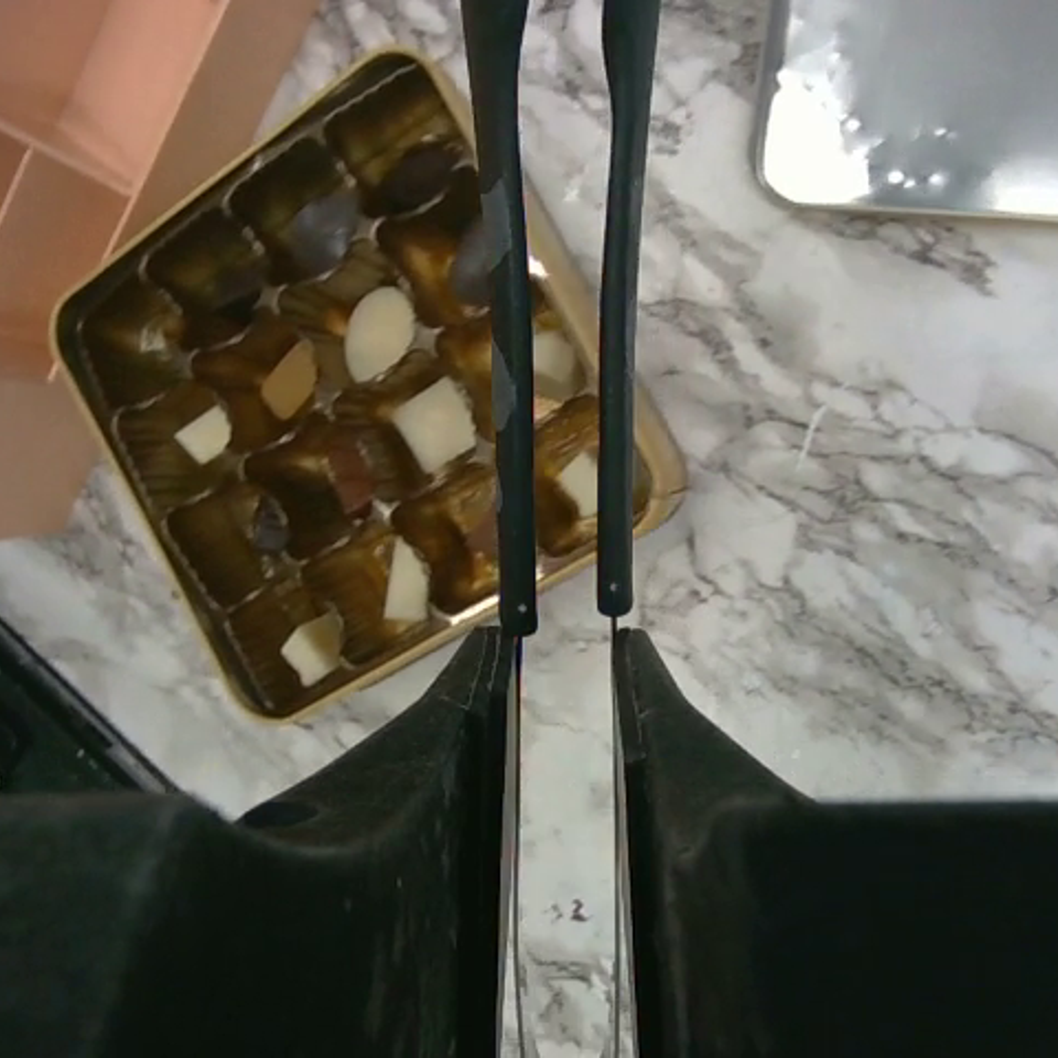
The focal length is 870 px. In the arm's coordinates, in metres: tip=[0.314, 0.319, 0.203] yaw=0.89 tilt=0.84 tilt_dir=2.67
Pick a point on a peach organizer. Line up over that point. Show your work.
Peach organizer: pixel (56, 122)
Spot straight below the gripper: (705, 560)
Error right in the image ≈ -0.250 m
Error up in the image ≈ 0.177 m
Image right, in the arm's axes = (cos(yaw), sin(yaw)) = (cos(0.89), sin(0.89)) = (0.629, 0.777)
Image up, in the arm's axes = (-sin(yaw), cos(yaw)) = (-0.777, 0.629)
Move = error right × image right + error up × image up = -0.250 × (0.629, 0.777) + 0.177 × (-0.777, 0.629) = (-0.295, -0.083) m
Goal = tip + move = (0.314, 0.319) + (-0.295, -0.083) = (0.019, 0.236) m
Length of the move = √((-0.295)² + (-0.083)²) = 0.306 m
Lined up before the move (within 0.02 m)? 0.306 ≥ 0.02, so no
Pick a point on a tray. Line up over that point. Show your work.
Tray: pixel (281, 530)
Spot straight below the gripper: (705, 560)
Error right in the image ≈ -0.152 m
Error up in the image ≈ 0.015 m
Image right, in the arm's axes = (cos(yaw), sin(yaw)) = (cos(0.89), sin(0.89)) = (0.629, 0.777)
Image up, in the arm's axes = (-sin(yaw), cos(yaw)) = (-0.777, 0.629)
Move = error right × image right + error up × image up = -0.152 × (0.629, 0.777) + 0.015 × (-0.777, 0.629) = (-0.107, -0.109) m
Goal = tip + move = (0.314, 0.319) + (-0.107, -0.109) = (0.207, 0.210) m
Length of the move = √((-0.107)² + (-0.109)²) = 0.153 m
Lined up before the move (within 0.02 m)? 0.153 ≥ 0.02, so no
